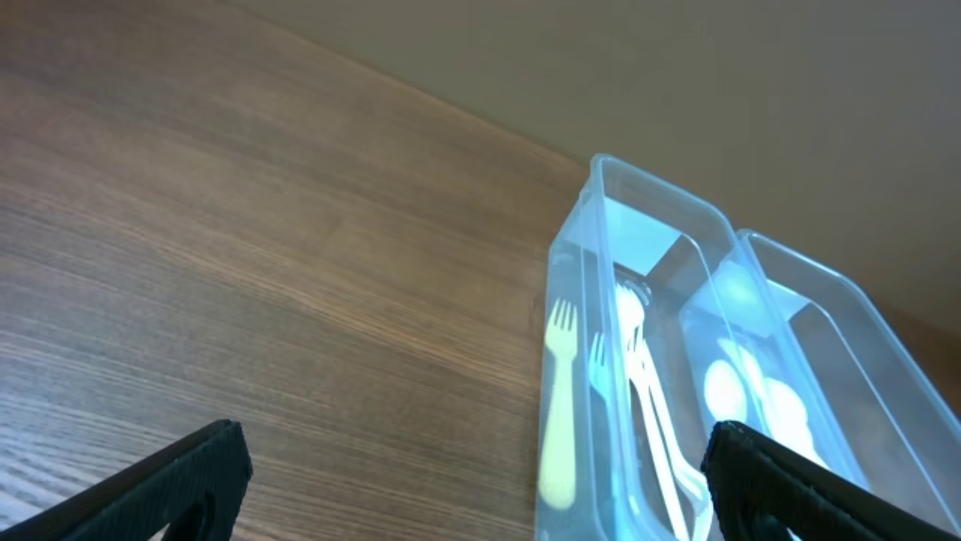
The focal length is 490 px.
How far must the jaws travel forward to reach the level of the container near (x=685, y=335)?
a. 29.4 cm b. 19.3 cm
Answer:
a. 29.4 cm
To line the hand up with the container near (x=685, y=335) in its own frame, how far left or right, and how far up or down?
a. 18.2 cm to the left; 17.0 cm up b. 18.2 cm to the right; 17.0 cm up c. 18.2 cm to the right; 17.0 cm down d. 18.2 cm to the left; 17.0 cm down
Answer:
c. 18.2 cm to the right; 17.0 cm down
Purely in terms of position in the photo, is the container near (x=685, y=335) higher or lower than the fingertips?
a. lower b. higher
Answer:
b. higher
